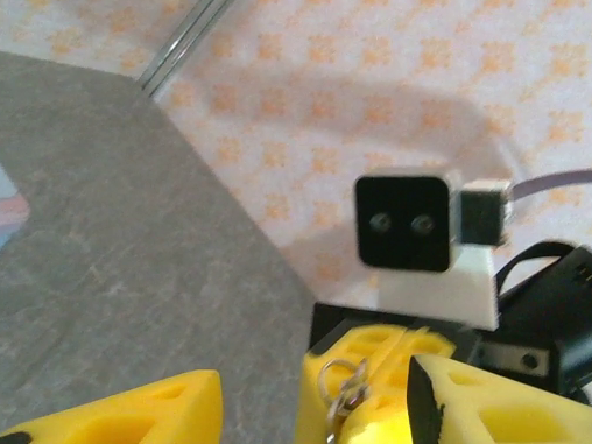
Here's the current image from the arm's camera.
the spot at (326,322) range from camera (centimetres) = 20.3
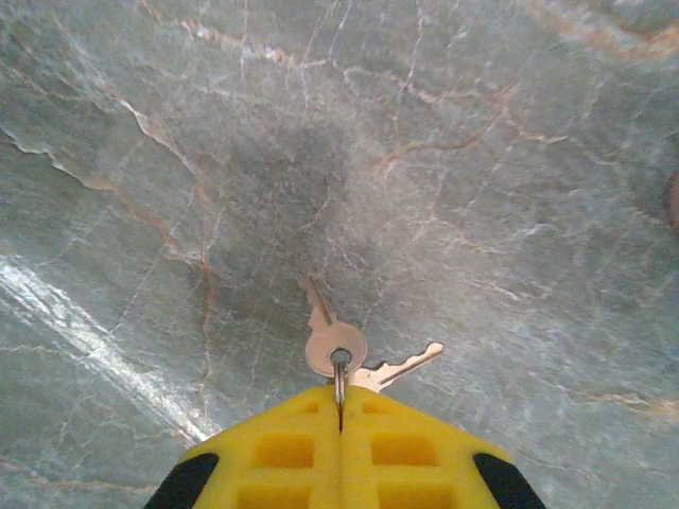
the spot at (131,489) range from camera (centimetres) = 11.6
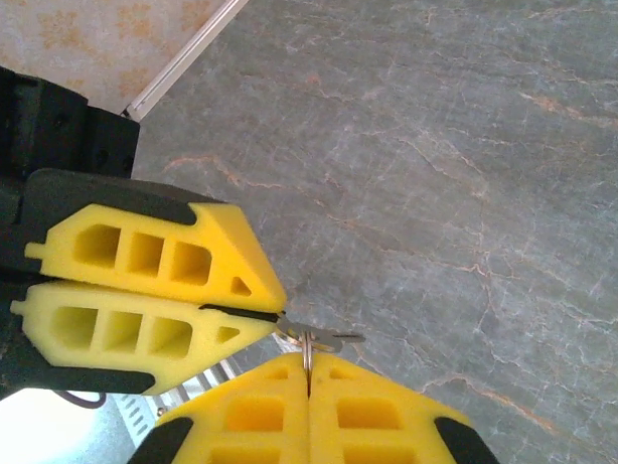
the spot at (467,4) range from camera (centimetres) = 39.8
